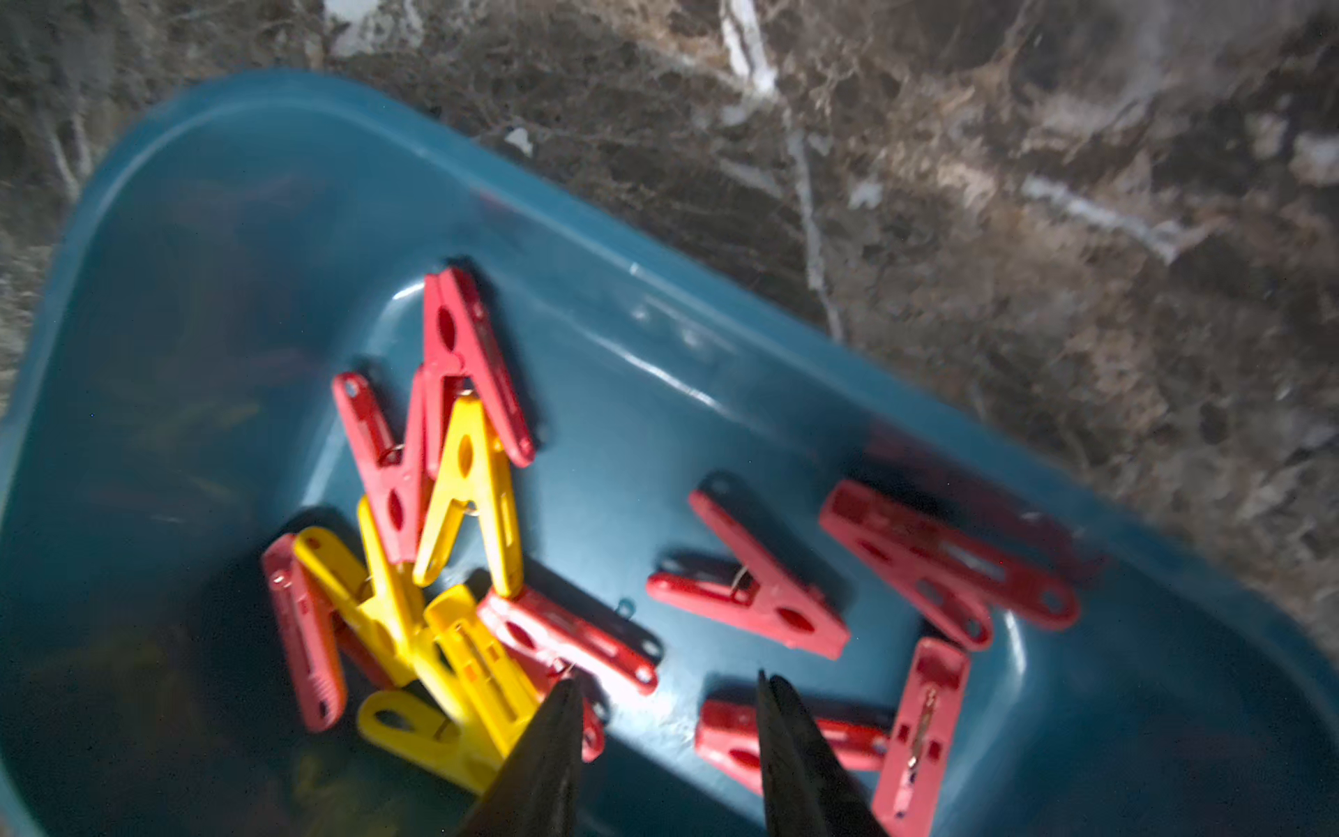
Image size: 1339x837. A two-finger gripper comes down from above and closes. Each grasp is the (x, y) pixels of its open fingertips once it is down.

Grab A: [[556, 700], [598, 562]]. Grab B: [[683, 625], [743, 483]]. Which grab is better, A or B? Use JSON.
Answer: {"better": "B", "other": "misses"}

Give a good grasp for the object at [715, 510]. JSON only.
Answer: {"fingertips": [[725, 639], [780, 509]]}

